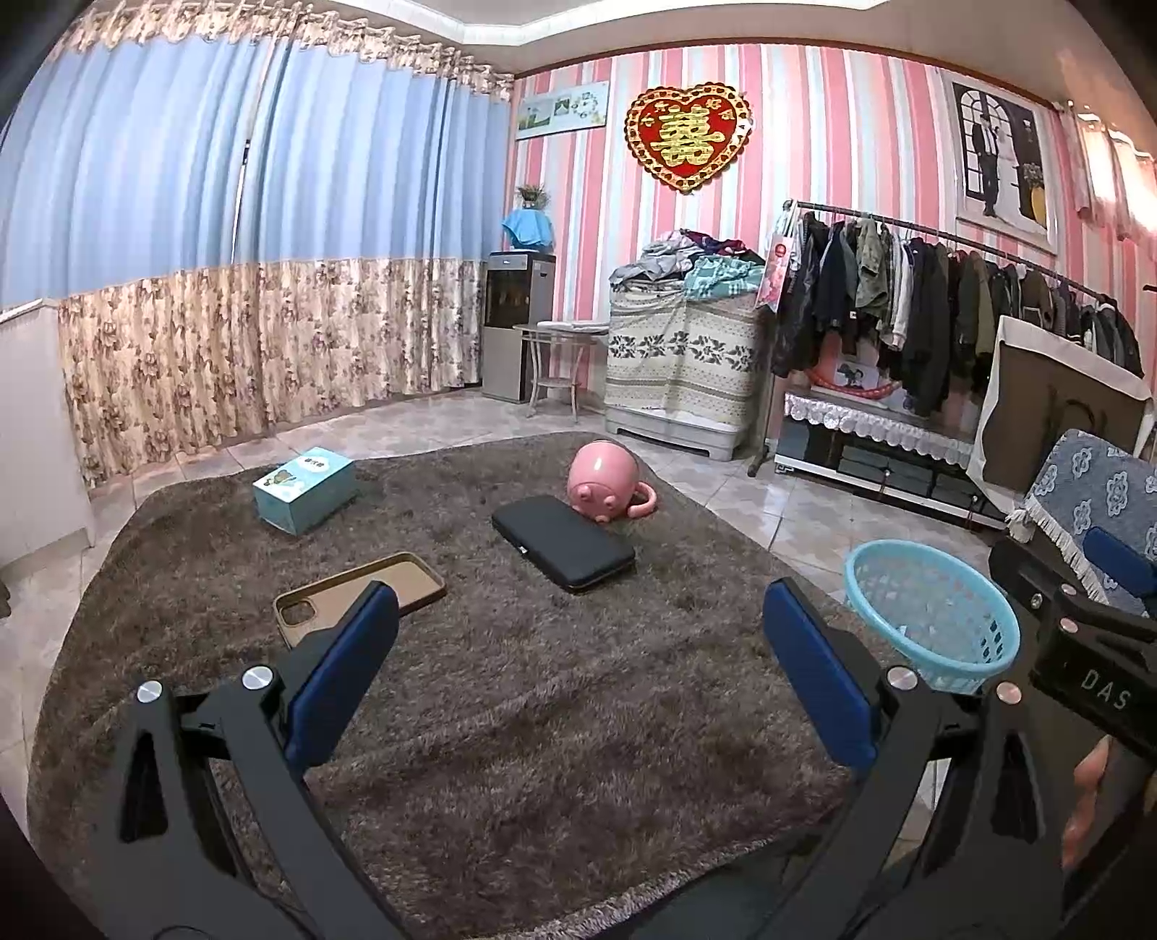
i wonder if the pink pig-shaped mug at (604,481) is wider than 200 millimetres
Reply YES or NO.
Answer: NO
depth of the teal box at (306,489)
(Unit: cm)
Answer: 40.7 centimetres
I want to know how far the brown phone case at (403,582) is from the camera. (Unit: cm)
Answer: 36.7 centimetres
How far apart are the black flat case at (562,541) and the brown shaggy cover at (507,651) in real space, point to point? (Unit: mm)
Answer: 142 millimetres
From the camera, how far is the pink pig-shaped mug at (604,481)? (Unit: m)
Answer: 0.479 metres
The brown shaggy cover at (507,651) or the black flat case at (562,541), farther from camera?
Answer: the black flat case
